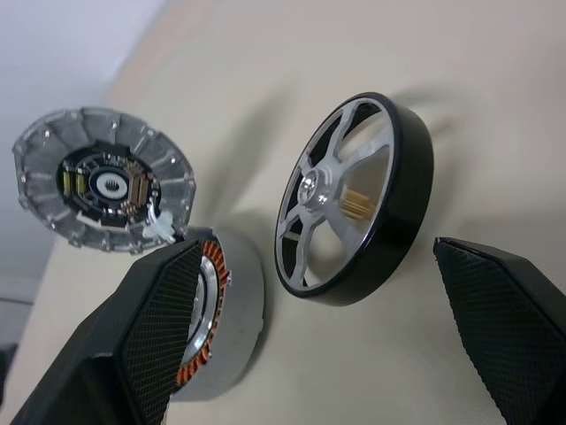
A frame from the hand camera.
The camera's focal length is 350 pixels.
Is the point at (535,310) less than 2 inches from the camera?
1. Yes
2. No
2. No
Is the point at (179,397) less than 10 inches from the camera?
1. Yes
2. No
1. Yes
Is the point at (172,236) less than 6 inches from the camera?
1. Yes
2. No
2. No
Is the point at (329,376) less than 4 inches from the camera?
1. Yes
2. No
2. No
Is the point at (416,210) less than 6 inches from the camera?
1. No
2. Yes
2. Yes
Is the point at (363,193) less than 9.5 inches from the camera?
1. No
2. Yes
2. Yes
